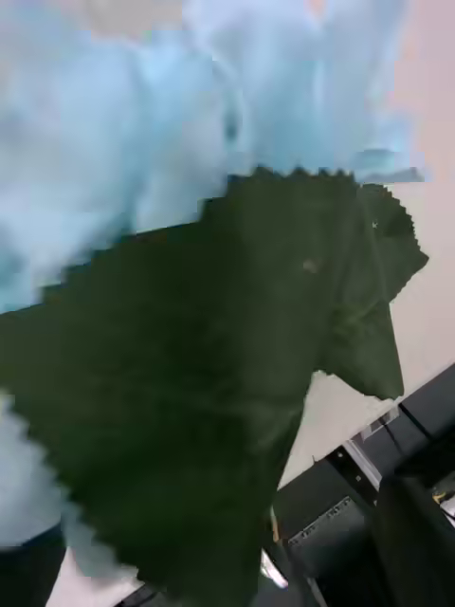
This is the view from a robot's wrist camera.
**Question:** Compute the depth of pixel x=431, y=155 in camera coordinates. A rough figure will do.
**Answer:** About 0.17 m.

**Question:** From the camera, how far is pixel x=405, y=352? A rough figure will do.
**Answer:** About 0.23 m.

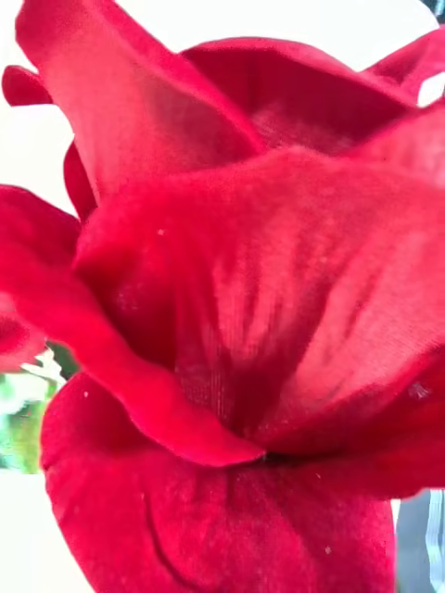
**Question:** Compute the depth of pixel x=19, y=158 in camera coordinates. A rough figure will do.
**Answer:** About 0.20 m.

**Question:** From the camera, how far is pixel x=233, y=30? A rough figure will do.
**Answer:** About 0.25 m.

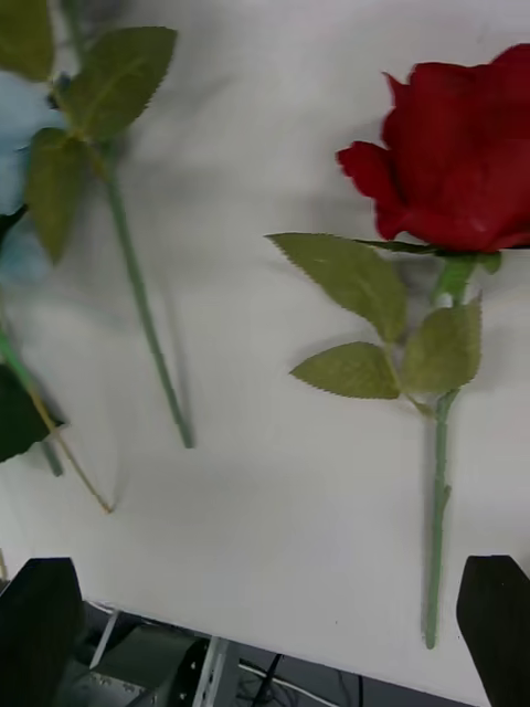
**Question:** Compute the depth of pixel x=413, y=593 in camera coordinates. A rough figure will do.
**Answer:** About 0.26 m.

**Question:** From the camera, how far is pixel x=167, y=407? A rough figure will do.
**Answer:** About 0.28 m.

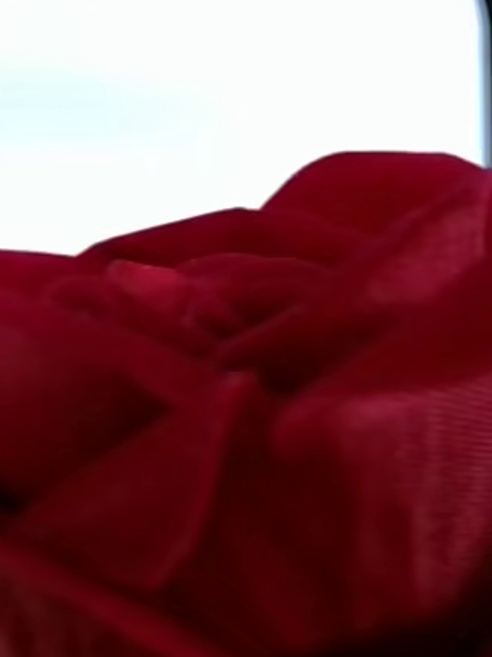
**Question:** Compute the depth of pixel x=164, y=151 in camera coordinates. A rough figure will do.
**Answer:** About 0.30 m.

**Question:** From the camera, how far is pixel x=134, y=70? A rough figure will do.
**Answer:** About 0.30 m.

